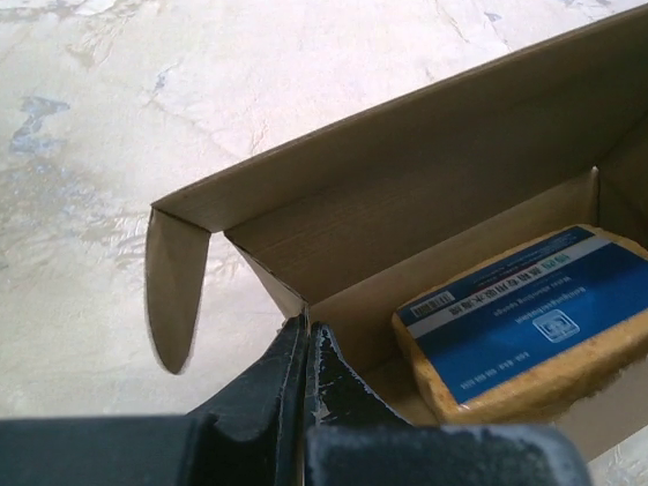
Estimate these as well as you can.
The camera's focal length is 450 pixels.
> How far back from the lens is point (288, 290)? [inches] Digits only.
6.4
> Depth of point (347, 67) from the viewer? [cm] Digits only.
38.6
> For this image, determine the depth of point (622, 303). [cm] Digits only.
17.7
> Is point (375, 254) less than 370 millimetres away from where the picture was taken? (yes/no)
yes
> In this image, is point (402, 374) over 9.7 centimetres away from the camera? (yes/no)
yes
